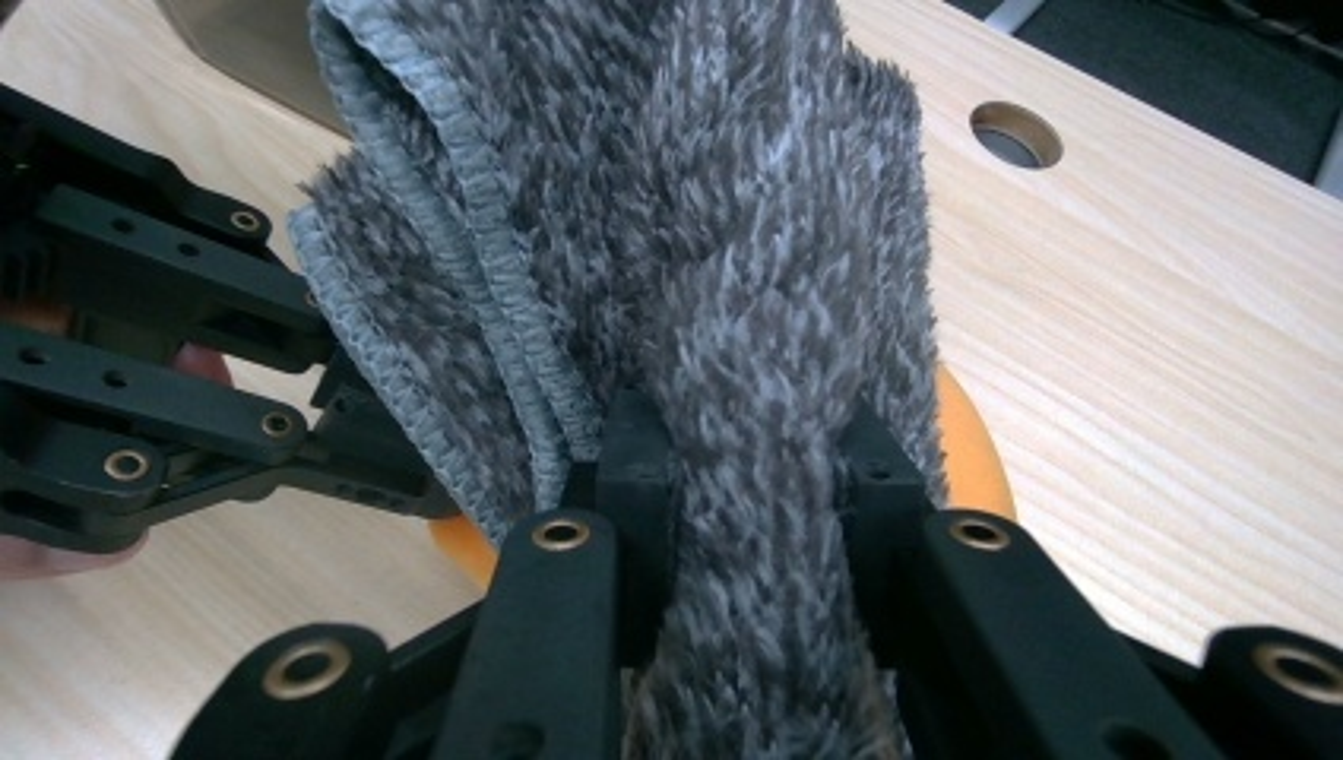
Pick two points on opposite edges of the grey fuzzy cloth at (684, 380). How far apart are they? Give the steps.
Physical size ≈ 8.4 cm
Endpoints: (369, 380), (935, 380)
Apparent size = 935 − 369 = 566 px
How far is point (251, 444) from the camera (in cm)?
11.6
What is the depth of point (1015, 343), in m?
0.282
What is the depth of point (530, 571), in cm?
6.5
